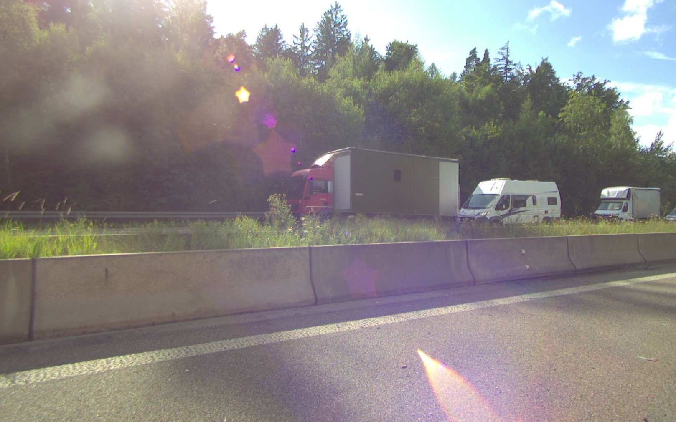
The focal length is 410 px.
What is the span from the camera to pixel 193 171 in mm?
26249

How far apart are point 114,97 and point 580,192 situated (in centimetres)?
5012

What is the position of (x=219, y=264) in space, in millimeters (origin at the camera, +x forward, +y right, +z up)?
(5655, -1643, -704)

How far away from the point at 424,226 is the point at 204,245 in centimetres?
515

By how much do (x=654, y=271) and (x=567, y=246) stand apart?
6.14 feet

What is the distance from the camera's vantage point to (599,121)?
50.2 meters

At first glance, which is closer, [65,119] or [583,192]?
[65,119]

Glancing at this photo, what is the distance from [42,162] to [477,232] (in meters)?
23.5

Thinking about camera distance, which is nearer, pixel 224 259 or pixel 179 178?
pixel 224 259

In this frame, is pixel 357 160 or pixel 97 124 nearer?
pixel 357 160

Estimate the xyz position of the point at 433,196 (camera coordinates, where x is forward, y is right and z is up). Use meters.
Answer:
(23.48, 5.41, 0.80)

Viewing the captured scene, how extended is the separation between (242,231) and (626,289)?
6897 millimetres

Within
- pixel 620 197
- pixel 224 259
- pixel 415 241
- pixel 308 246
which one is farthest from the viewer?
pixel 620 197

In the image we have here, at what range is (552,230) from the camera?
10.3m

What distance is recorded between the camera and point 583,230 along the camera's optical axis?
11265mm

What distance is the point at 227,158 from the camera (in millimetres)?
27871

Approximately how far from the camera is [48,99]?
20.7m

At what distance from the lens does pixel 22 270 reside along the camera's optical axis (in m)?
4.51

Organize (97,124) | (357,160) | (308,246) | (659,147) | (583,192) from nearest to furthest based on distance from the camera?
(308,246), (357,160), (97,124), (583,192), (659,147)

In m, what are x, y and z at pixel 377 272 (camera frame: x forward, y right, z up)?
(7.03, 0.67, -1.01)

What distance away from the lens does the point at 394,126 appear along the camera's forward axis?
33.8 metres

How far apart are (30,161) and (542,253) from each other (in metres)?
28.4

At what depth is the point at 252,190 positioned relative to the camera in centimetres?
2823
